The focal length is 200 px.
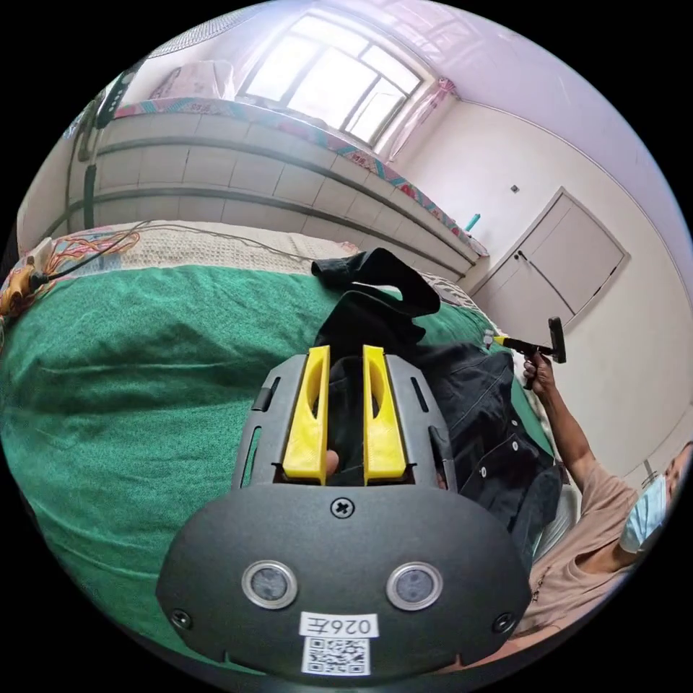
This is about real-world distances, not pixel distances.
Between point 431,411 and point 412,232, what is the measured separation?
1.667m

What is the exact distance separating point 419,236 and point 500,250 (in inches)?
52.29

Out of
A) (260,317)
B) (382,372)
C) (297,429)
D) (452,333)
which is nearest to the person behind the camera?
(297,429)

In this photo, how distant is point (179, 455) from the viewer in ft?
0.406

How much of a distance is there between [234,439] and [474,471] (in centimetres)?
33.9

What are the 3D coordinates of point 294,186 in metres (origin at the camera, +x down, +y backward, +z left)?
(-0.821, -0.783, 0.274)

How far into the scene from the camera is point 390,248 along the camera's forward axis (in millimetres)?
1426

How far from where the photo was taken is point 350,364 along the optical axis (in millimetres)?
246

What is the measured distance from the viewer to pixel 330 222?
3.465ft

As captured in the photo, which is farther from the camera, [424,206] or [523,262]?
[523,262]

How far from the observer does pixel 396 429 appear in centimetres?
7.5

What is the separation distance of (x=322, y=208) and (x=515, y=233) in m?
2.270

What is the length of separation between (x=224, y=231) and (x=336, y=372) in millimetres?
378

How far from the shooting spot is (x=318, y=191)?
859 mm

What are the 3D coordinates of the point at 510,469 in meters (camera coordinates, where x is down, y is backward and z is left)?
(0.234, -0.291, -0.323)

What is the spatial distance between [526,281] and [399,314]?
98.14 inches

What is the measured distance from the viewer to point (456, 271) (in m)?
2.122

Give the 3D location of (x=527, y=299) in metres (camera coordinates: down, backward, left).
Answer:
(-0.611, -1.727, -2.011)

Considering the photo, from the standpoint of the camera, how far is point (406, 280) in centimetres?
31.7

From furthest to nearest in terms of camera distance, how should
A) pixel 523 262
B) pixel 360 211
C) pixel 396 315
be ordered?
pixel 523 262
pixel 360 211
pixel 396 315

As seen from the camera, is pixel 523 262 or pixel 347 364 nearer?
pixel 347 364

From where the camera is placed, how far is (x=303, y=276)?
333 millimetres

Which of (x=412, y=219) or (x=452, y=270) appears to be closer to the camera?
(x=412, y=219)
